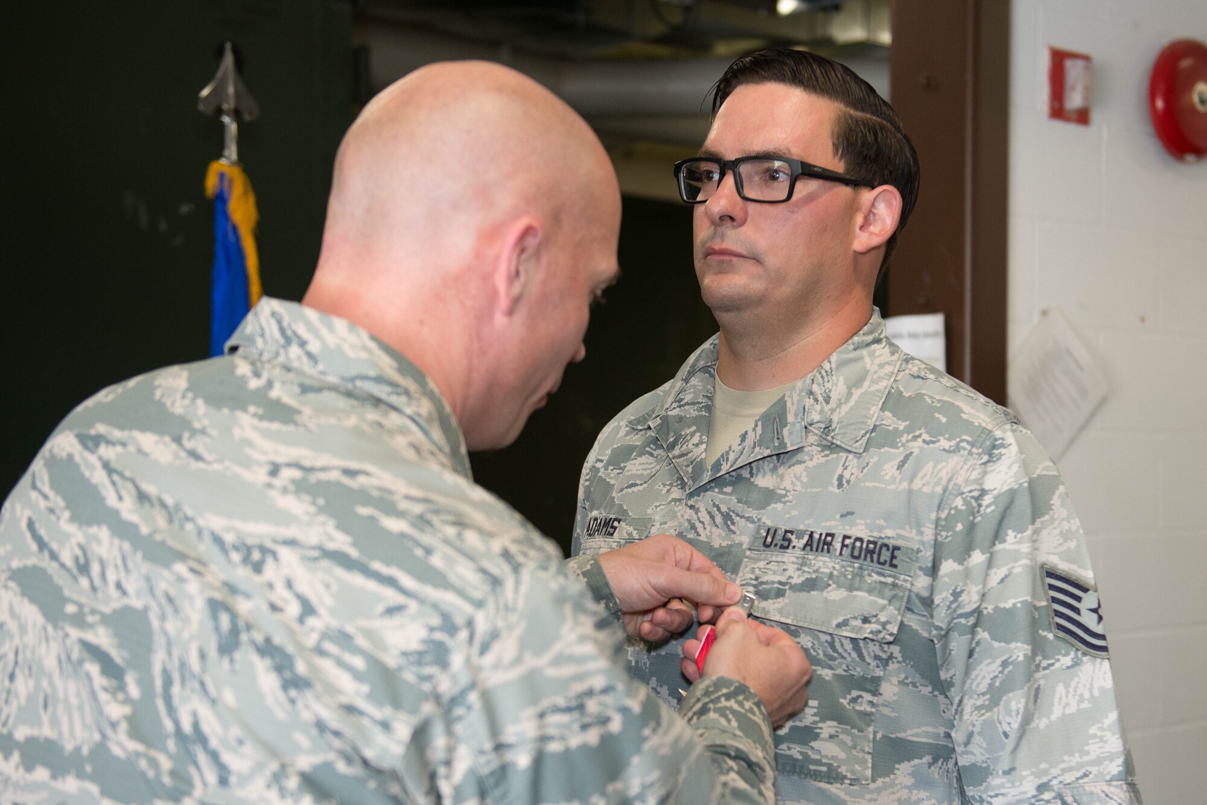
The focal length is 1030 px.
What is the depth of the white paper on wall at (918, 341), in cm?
220.3
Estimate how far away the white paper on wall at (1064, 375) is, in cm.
228.1
